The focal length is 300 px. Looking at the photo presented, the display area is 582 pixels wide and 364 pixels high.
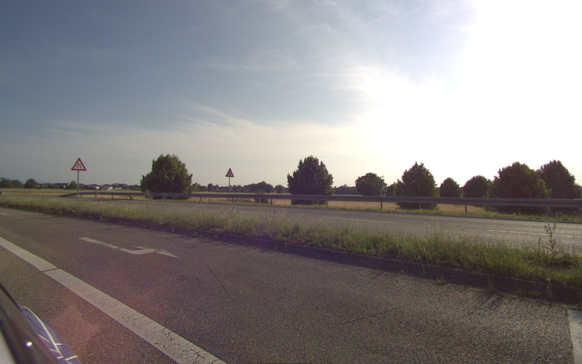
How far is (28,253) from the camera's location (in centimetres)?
682

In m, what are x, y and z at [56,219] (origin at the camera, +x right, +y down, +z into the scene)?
(-10.88, 1.77, 14.28)

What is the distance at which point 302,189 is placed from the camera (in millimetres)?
30605

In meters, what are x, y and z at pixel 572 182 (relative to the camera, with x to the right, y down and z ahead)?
(42.85, 0.27, 45.36)

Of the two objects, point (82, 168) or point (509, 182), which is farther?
point (509, 182)

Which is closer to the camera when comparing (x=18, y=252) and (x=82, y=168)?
(x=18, y=252)

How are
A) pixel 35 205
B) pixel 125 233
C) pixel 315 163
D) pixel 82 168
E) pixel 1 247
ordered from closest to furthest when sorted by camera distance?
pixel 1 247 < pixel 125 233 < pixel 82 168 < pixel 35 205 < pixel 315 163

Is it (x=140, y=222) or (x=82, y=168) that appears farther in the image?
(x=82, y=168)

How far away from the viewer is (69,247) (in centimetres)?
740

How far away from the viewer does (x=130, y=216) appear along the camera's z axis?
1217cm

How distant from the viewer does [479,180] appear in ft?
250

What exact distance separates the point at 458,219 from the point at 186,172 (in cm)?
3156

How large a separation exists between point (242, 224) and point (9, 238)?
7.19 metres

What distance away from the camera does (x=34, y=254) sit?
22.4 ft

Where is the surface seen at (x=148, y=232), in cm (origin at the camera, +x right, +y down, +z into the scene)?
(-439, 160, 962)

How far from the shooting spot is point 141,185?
34.6 meters

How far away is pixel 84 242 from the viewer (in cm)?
814

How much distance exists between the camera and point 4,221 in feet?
44.5

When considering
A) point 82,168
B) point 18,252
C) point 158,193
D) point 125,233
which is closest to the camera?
point 18,252

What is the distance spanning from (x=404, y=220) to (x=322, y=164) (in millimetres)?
20412

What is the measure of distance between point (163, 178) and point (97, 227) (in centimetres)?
2473

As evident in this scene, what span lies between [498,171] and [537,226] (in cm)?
3321

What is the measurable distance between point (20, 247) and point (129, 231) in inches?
111
